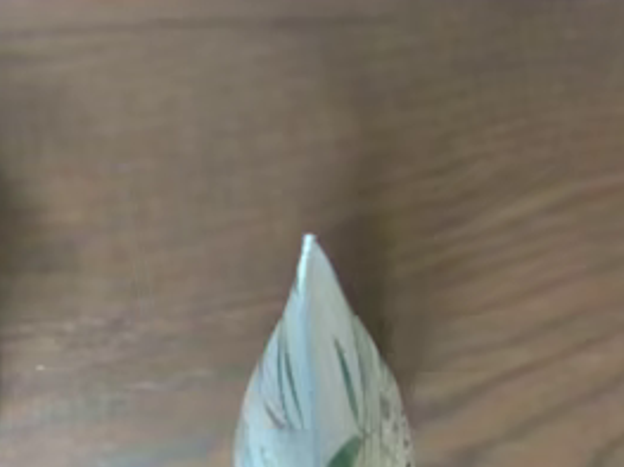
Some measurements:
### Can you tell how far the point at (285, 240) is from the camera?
28.5 cm

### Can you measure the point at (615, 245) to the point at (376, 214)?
8.8 cm

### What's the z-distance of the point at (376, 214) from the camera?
28.7 cm

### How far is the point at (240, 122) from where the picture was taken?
29.1 cm

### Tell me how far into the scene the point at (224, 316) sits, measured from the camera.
28.0 cm

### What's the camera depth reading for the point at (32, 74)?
29.2 cm

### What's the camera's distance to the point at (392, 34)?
29.7 cm

